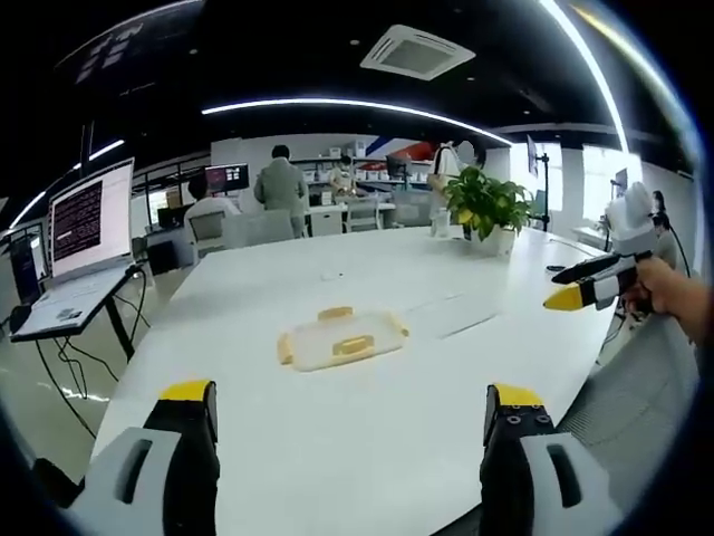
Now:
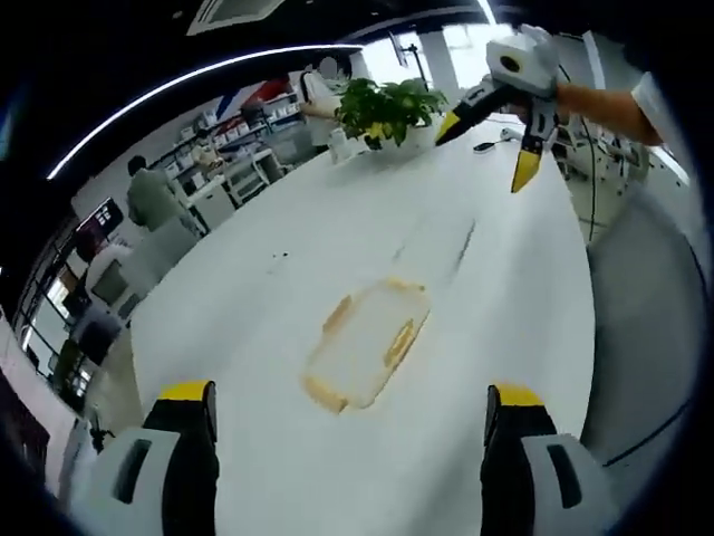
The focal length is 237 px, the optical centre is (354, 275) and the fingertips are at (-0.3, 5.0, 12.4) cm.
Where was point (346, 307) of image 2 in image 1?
[344, 313]
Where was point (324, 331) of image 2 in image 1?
[319, 318]
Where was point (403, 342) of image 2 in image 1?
[356, 348]
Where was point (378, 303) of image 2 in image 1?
[369, 324]
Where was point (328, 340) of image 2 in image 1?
[319, 326]
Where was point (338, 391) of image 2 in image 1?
[292, 350]
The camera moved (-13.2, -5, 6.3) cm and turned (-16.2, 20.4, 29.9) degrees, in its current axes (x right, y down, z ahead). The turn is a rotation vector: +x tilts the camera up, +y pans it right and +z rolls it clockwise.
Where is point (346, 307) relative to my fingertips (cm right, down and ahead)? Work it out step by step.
Same point in image 1: (344, 313)
Lens distortion: small
Corrected for the turn = (344, 313) rotated by (16.2, -20.4, -29.9) degrees = (263, 271)
Shift in x = 263 - 346 = -83 px
Pixels from centre = 263 - 354 = -91 px
Depth = (focal length · move right - pixels from centre · move ahead) / shift = (237 · (-13.2) - (-91) · 6.3) / (-83) = (-3128.4 - (-573.3)) / (-83) = -2555.1 / (-83) = 30.8 cm
Right of the camera = (x - centre x) · depth / focal length = (346 - 354) · 30.8 / 237 = -1.0 cm
Down from the camera = (y - centre y) · depth / focal length = (307 - 275) · 30.8 / 237 = 4.2 cm
From the fingertips = (right, down, depth) - fingertips = (-1.0, 4.2, 30.8) - (-0.3, 5.0, 12.4) = (-0.7, -0.8, 18.4) cm
Between the fingers? no
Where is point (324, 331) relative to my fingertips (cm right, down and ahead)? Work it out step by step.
Same point in image 1: (319, 318)
Lens distortion: small
Corrected for the turn = (319, 318) rotated by (16.2, -20.4, -29.9) degrees = (241, 290)
Shift in x = 241 - 324 = -83 px
Pixels from centre = 241 - 354 = -113 px
Depth = (focal length · move right - pixels from centre · move ahead) / shift = (237 · (-13.2) - (-113) · 6.3) / (-83) = (-3128.4 - (-711.9)) / (-83) = -2416.5 / (-83) = 29.1 cm
Right of the camera = (x - centre x) · depth / focal length = (324 - 354) · 29.1 / 237 = -3.7 cm
Down from the camera = (y - centre y) · depth / focal length = (331 - 275) · 29.1 / 237 = 6.9 cm
From the fingertips = (right, down, depth) - fingertips = (-3.7, 6.9, 29.1) - (-0.3, 5.0, 12.4) = (-3.4, 1.9, 16.7) cm
Between the fingers? no
